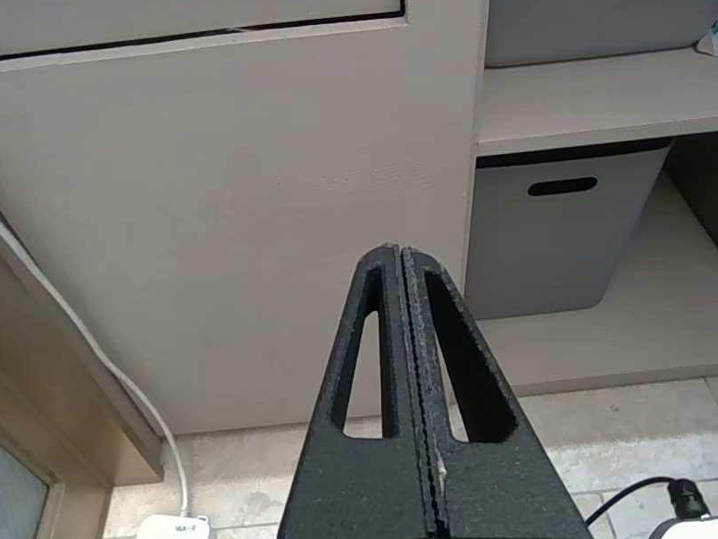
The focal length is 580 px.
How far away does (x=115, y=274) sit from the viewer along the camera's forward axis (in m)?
0.560

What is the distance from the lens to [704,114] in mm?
517

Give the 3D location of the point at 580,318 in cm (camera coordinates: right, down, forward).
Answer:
(33.5, 7.5, 87.6)

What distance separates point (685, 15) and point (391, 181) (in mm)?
326

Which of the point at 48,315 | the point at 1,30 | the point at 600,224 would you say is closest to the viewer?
the point at 1,30

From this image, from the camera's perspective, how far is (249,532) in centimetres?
74.6

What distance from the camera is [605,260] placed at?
79.7 centimetres

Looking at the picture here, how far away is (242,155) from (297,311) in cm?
20.7

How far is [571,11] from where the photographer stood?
542 millimetres

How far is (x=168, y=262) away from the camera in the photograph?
0.556m

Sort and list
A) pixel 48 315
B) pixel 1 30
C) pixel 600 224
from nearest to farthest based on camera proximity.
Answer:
pixel 1 30, pixel 48 315, pixel 600 224

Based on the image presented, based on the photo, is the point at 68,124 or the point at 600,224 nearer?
the point at 68,124

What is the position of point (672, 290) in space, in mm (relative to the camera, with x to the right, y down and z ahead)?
(485, 32, 896)

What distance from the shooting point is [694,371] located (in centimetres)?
81.8

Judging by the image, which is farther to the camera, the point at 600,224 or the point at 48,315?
the point at 600,224

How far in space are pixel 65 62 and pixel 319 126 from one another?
0.188 meters

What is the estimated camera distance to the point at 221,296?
59.8 cm

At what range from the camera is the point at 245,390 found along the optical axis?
2.402ft

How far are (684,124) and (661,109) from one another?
24 millimetres

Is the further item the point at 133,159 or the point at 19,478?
the point at 19,478

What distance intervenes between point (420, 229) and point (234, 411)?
38.2 centimetres

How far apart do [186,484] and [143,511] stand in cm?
6.9

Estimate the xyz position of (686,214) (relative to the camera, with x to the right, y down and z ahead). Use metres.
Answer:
(0.560, -0.094, 0.997)
